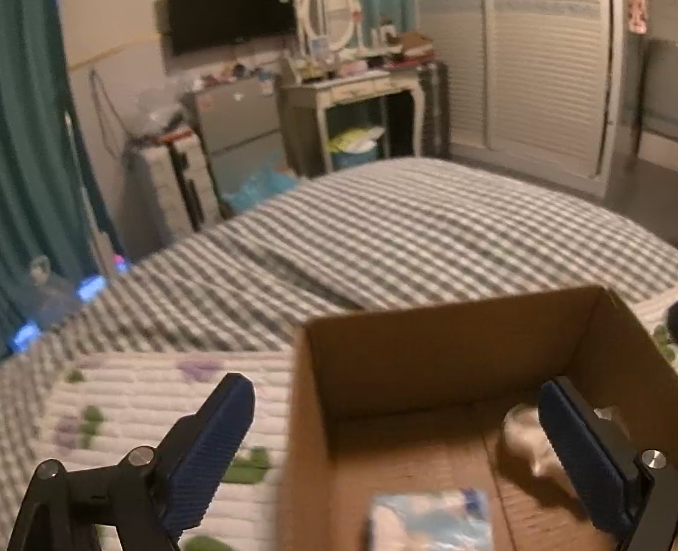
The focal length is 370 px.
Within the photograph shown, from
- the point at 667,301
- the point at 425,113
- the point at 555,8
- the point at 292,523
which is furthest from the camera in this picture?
the point at 425,113

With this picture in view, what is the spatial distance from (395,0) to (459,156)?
1240mm

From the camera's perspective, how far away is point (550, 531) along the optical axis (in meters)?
0.18

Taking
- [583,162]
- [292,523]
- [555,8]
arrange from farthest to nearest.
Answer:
[583,162]
[555,8]
[292,523]

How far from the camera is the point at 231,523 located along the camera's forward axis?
0.695ft

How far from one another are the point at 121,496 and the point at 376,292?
1.118 feet

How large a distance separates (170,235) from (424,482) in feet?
5.29

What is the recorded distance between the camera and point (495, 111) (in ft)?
6.93

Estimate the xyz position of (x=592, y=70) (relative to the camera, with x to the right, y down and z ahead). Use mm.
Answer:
(1324, -1134, 1453)

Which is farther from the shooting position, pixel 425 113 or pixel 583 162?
pixel 425 113

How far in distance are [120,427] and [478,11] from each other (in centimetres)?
258.8

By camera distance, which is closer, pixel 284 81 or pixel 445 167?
pixel 445 167

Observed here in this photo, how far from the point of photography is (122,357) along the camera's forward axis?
0.32 metres

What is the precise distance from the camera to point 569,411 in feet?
0.27

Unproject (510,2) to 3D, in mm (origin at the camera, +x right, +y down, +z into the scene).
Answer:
(943, -1635, 1610)

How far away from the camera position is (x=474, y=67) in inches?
81.53

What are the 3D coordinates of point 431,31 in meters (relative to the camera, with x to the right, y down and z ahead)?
(0.592, -1.733, 2.183)

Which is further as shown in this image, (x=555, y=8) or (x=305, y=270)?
(x=555, y=8)

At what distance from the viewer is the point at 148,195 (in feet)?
5.01

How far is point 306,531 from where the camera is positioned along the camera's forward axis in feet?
0.47

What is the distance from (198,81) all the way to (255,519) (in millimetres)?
1829

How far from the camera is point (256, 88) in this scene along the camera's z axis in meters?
1.57

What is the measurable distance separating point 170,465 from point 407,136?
2.46m
